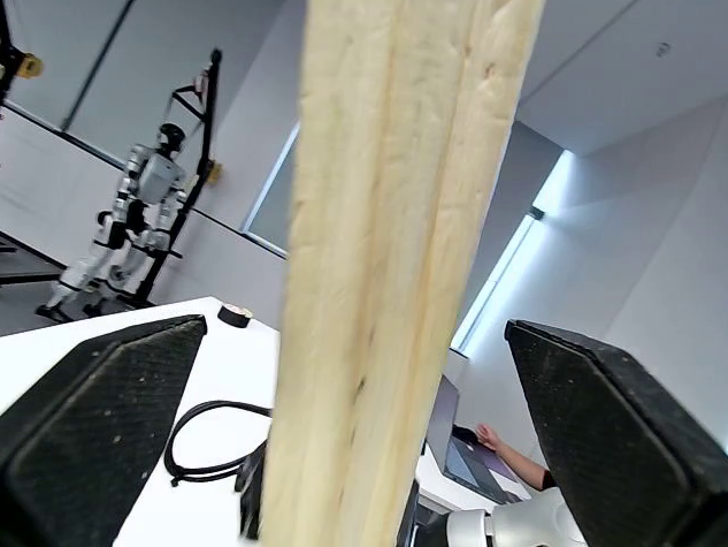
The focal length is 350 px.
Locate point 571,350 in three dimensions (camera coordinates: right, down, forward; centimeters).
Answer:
(4.2, 1.6, 6.9)

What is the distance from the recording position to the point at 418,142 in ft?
0.252

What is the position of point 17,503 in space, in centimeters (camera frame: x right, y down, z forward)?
(-4.5, 3.0, 4.2)

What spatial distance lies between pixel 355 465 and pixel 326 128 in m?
0.079

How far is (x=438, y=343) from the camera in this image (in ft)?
0.301

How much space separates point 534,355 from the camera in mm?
82

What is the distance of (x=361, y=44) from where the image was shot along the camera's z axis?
0.229 ft

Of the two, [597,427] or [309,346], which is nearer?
[597,427]

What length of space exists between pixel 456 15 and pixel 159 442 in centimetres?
10.8

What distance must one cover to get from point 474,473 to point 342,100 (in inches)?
44.81

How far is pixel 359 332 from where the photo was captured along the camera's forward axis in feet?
0.267

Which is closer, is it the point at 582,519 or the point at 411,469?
the point at 582,519

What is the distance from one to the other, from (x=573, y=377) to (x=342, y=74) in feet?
0.245

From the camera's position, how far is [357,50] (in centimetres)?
7.0

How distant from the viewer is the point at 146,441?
0.073m

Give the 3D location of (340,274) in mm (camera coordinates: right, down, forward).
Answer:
(-5, 0, 78)

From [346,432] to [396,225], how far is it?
52 millimetres

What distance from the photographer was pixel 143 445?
0.071m

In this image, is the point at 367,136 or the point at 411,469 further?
the point at 411,469

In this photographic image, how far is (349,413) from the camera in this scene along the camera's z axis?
0.085 meters

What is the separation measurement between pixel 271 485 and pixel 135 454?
0.034 meters
